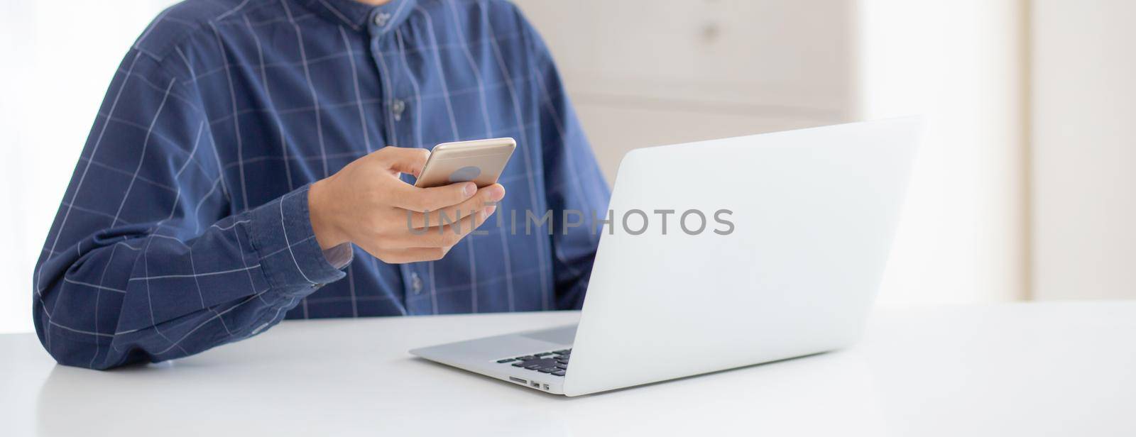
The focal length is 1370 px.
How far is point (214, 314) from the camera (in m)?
1.459
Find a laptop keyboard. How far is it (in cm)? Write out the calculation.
Pixel: (542, 362)
Opposite edges: (498, 361), (571, 357)
Span in the image = √((571 - 498)² + (361 - 357)²) = 73 px
Physical span ≈ 7.1 cm
Depth = focal length × physical span / span in the image = 1370 × 7.1 / 73 = 133.2 cm
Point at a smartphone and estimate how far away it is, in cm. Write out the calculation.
Pixel: (467, 162)
Opposite edges: (418, 175), (516, 147)
Span in the image = √((516 - 418)² + (175 - 147)²) = 102 px
Physical span ≈ 9.1 cm
Depth = focal length × physical span / span in the image = 1370 × 9.1 / 102 = 122.2 cm
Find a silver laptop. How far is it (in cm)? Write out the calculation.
Pixel: (721, 261)
Opposite edges: (444, 363), (911, 162)
Span in the image = √((911 - 444)² + (363 - 162)²) = 508 px
Physical span ≈ 47.4 cm
Depth = focal length × physical span / span in the image = 1370 × 47.4 / 508 = 127.8 cm
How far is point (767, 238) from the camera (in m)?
1.282
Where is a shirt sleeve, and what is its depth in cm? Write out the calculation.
Pixel: (164, 236)
Opposite edges: (150, 57), (173, 357)
Span in the image = √((173 - 150)² + (357 - 57)²) = 301 px
Physical span ≈ 32.6 cm
Depth = focal length × physical span / span in the image = 1370 × 32.6 / 301 = 148.4 cm
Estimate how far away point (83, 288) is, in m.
1.487
